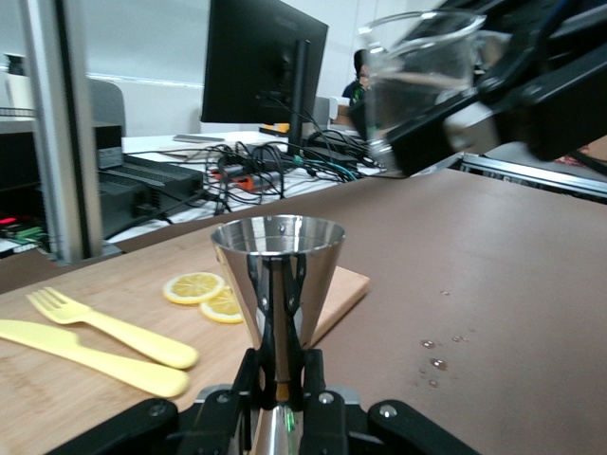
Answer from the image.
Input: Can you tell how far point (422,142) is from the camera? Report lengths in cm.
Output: around 18.4 centimeters
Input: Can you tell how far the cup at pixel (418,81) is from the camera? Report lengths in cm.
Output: around 18.4 centimeters
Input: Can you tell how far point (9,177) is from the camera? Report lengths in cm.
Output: around 45.4 centimeters
